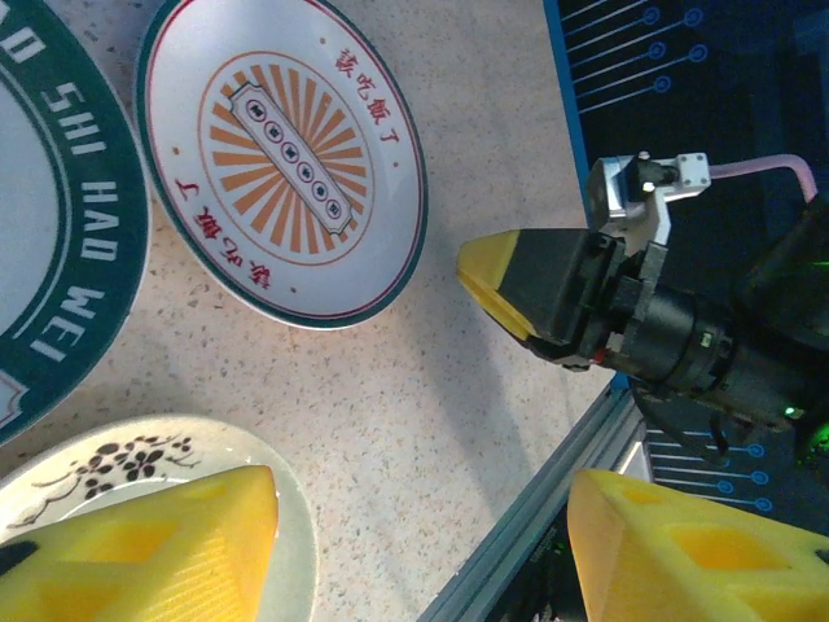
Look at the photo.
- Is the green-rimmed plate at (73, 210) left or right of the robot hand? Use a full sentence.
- Relative to the end effector, the green-rimmed plate at (73, 210) falls on the left.
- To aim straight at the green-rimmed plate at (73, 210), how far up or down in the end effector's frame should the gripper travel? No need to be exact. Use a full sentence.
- For the arm to point straight at the green-rimmed plate at (73, 210), its up/down shift in the gripper's own frame is 1 inch up.
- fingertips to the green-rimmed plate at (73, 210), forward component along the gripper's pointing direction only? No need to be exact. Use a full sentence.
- The gripper's remaining advance to be level with the green-rimmed plate at (73, 210) is 4 inches.
